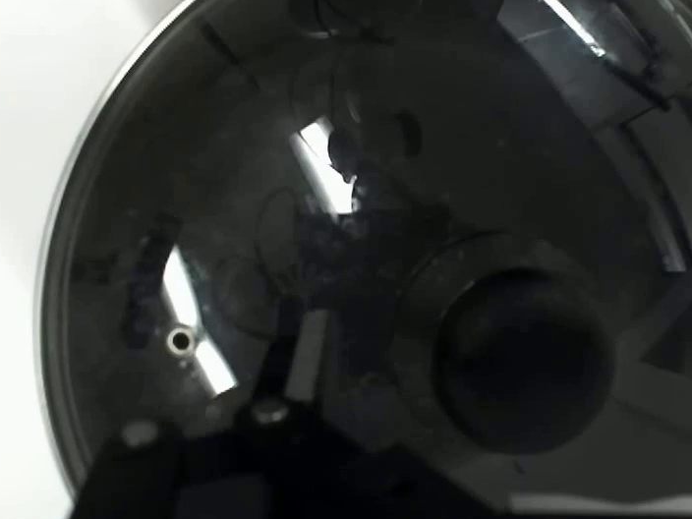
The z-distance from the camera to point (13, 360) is 31.8 cm.
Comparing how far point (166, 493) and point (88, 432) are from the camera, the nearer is point (166, 493).
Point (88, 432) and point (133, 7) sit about 19.2 cm from each other.
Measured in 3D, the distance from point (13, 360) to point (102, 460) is 23.9 cm.
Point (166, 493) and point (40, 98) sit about 25.7 cm from each other.
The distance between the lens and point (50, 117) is 31.2 cm.
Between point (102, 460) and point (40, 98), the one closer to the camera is point (102, 460).
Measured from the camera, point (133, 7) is 31.2 cm away.
